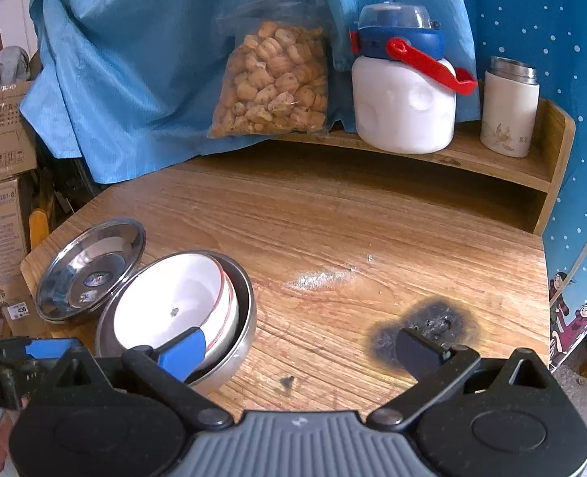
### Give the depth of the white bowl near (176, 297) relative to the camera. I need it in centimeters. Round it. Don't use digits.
Eighteen centimetres

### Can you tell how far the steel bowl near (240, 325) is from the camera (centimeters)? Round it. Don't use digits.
Seventeen centimetres

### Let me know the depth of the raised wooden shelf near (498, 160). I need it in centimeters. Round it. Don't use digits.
Twenty-six centimetres

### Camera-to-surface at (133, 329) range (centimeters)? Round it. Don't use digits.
Fifteen centimetres

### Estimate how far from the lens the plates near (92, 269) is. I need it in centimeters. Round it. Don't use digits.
Thirty centimetres

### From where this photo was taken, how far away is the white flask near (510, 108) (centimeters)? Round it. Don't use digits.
Twenty-three centimetres

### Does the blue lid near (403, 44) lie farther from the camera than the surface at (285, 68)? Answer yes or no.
No

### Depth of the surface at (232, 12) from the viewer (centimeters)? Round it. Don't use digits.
Thirty-four centimetres

